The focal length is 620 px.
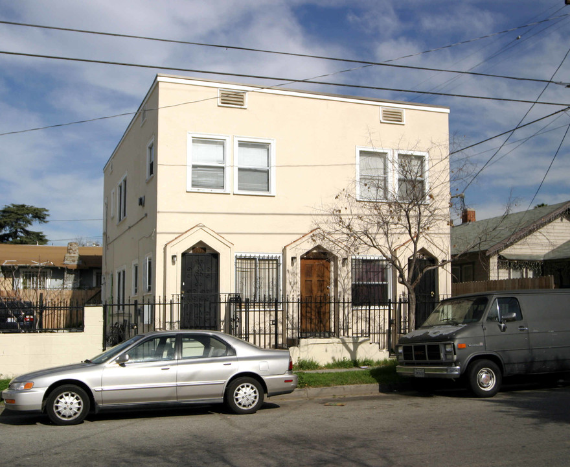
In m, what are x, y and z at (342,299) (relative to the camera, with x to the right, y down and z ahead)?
(1.57, 1.80, 16.83)

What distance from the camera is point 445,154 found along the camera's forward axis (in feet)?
59.4

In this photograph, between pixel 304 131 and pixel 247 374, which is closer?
pixel 247 374

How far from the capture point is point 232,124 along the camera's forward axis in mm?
16328

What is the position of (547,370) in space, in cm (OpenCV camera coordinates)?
(502, 261, 1181)

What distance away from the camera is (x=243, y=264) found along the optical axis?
1620 cm

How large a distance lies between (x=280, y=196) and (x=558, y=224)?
14806 millimetres

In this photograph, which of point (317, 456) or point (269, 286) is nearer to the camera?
point (317, 456)

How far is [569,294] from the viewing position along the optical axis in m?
12.4

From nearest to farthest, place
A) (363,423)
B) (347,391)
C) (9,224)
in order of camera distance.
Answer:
(363,423) → (347,391) → (9,224)

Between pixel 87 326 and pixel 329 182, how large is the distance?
24.6 feet

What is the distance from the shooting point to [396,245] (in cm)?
1752

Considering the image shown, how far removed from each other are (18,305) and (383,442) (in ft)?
43.2

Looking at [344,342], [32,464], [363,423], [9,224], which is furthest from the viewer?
[9,224]

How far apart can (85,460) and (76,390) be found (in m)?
2.47

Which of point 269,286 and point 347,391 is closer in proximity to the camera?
point 347,391

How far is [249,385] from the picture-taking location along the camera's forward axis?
9.84 m

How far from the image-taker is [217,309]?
15328mm

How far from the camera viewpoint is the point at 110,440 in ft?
26.2

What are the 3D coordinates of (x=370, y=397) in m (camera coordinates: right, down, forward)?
(1.65, 3.19, 11.95)

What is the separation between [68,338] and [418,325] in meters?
9.01

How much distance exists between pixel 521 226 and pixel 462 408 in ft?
54.5

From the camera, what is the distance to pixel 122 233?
20.5 metres
